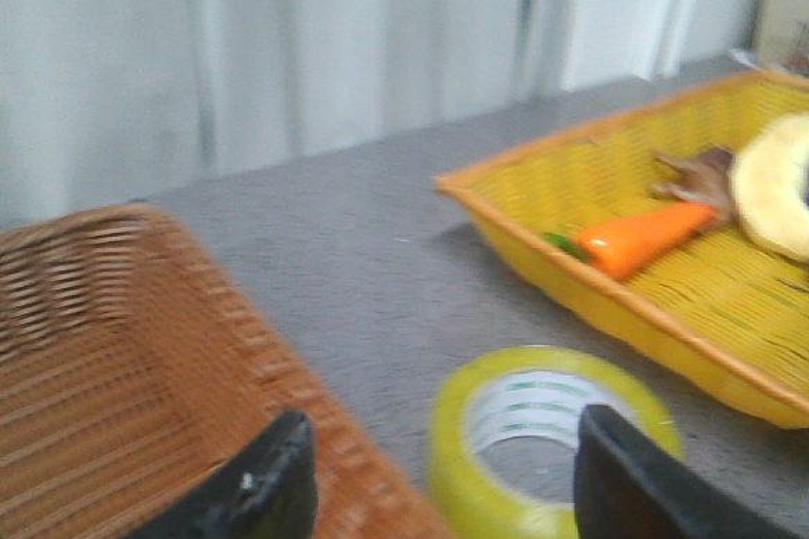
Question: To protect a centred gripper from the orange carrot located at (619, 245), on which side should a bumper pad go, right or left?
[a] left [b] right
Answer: [b] right

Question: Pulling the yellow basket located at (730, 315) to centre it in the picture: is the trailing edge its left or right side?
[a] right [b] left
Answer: [a] right

